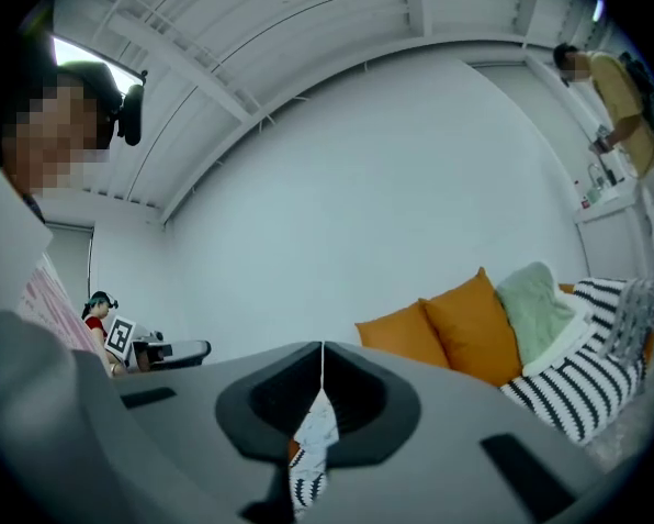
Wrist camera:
> For this image, determine the depth of the spot at pixel (286, 267). Give it in inches. Roughly is fine. Number only.
42
> From where this photo was taken, how far away is the spot at pixel (469, 213), in inches? Roughly is fine. Number only.
27
> Which has the lower depth value, the spot at pixel (379, 112) or the spot at pixel (286, 134)?
spot at pixel (379, 112)
> Of the spot at pixel (311, 166) and the spot at pixel (413, 331), which sits deeper in the scene?
spot at pixel (311, 166)
> How far into the scene is the spot at pixel (273, 131), counting from the camera, in inches? Roughly is fine. Number only.
47
